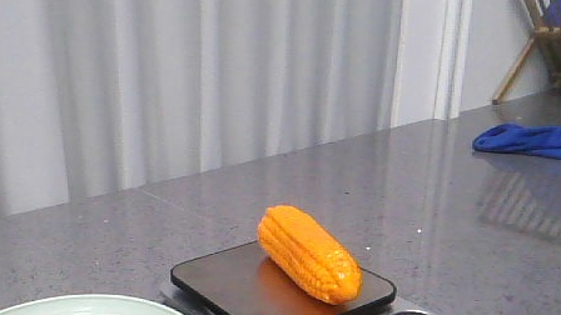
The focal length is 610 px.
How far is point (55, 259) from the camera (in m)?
0.64
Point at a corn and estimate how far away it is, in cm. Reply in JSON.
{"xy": [301, 246], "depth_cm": 47.7}
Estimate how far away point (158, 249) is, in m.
0.66
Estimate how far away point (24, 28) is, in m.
0.71
